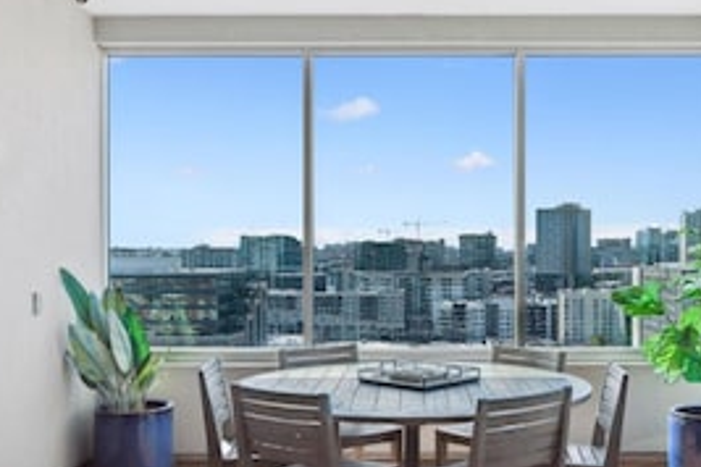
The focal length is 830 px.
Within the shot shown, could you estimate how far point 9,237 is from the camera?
4264 millimetres

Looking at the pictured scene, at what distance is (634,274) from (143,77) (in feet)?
11.3

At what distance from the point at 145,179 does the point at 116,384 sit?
1429 millimetres

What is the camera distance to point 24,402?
4.34m

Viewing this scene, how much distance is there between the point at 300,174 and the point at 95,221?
132 cm

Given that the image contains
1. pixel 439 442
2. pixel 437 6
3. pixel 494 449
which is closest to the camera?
pixel 494 449

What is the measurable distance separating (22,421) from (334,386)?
180 cm

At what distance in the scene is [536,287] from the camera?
5361 millimetres

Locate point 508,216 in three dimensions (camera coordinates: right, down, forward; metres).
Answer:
(1.05, -0.11, 5.38)

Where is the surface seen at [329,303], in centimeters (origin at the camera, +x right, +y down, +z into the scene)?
(-12, 47, 552)

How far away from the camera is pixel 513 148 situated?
538cm

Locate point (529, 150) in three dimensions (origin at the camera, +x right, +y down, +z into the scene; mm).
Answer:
(1180, -536, 5369)

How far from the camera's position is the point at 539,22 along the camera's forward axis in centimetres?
523

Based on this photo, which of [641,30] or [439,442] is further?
[641,30]

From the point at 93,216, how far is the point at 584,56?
3.30m

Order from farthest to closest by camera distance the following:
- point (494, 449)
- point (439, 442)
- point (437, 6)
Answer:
point (437, 6)
point (439, 442)
point (494, 449)

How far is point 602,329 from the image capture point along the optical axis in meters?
5.29

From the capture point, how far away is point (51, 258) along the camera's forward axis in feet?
15.5

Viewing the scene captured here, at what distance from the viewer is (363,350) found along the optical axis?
5354 mm

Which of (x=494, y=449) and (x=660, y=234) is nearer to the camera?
(x=494, y=449)

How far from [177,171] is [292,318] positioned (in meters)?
1.23

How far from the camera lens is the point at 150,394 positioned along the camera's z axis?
5.28 metres

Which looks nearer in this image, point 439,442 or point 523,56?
point 439,442
